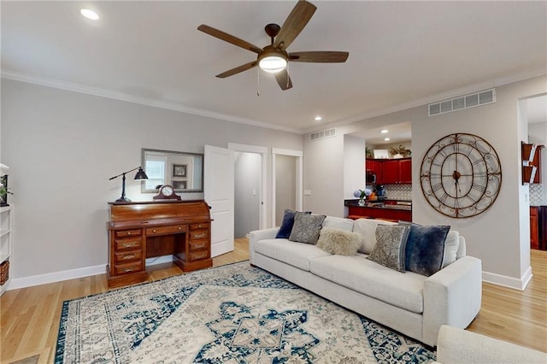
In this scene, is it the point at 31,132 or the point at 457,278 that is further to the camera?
the point at 31,132

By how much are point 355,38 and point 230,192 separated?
11.2 feet

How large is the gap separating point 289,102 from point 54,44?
3034mm

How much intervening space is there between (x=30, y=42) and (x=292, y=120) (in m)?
4.05

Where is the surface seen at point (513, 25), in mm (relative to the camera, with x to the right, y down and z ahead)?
(2111, -1381, 2211)

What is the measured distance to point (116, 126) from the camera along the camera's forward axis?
3879 mm

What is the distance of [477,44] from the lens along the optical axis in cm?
250

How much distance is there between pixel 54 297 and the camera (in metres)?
2.94

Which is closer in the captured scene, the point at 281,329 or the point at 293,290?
the point at 281,329

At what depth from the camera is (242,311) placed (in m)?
2.58

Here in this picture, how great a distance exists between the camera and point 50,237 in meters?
3.41

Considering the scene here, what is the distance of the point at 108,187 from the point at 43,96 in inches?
56.4

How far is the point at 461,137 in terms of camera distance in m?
3.70

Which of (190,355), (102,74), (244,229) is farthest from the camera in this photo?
(244,229)

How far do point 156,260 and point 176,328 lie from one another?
221 centimetres

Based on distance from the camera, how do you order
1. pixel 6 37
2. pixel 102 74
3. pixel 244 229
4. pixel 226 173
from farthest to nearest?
pixel 244 229 → pixel 226 173 → pixel 102 74 → pixel 6 37

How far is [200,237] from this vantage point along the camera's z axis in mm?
3951

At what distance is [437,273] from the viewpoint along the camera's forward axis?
210 centimetres

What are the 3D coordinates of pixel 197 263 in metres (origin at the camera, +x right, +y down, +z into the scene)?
(-1.18, 1.26, 3.87)

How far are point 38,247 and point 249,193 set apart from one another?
3.86 metres

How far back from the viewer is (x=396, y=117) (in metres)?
4.44

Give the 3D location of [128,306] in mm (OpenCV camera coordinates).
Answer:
(-1545, 1326, 2678)
